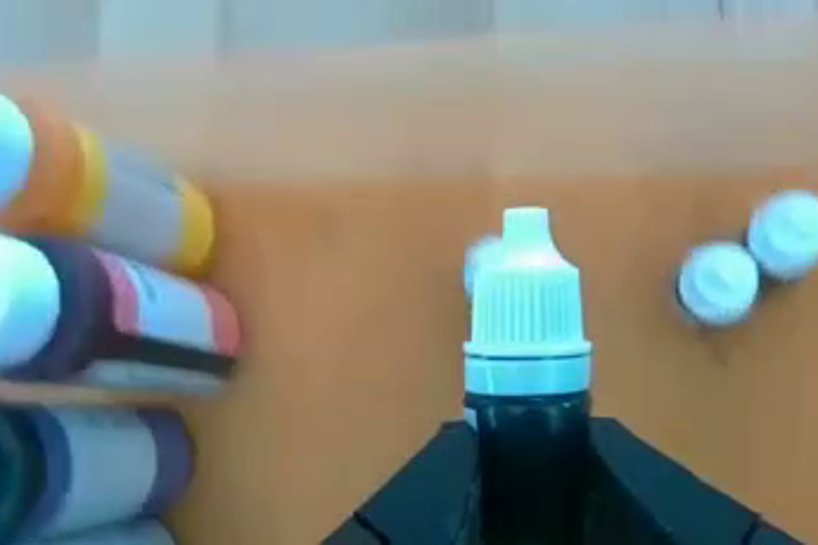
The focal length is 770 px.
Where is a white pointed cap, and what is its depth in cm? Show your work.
Pixel: (529, 347)
Edge pixels: (527, 207), (527, 394)
Span in pixels = 394 - 207 = 187 px
Real span: about 2.7 cm
Distance from the camera = focal length * real span / span in pixels = 770 * 2.7 / 187 = 11.1 cm
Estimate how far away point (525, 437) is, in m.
0.102
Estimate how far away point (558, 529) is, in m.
0.102
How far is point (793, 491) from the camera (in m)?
0.204
